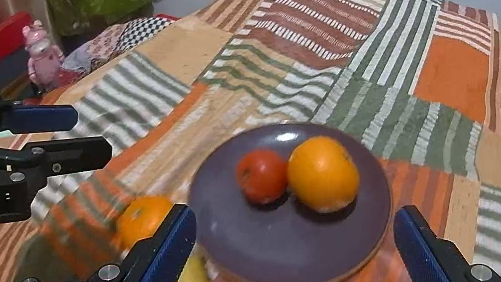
Moving the large orange at 322,172 horizontally to reach the pink toy at 46,59: right or left?
Answer: Left.
quick depth q: does the small orange at 146,212 need to go farther from the cam or closer to the cam to get to the pink toy at 46,59?
Answer: Farther.
Check this for me: is the large orange at 322,172 narrower than 8 centimetres? Return a boolean.
Answer: True
In this image, would the large orange at 322,172 be right or left of the small orange at 146,212?
Answer: Right.
The purple plate at 281,246 stays put; to reach it, must the pink toy at 46,59 move farther from the camera or closer to it?
Answer: Closer.
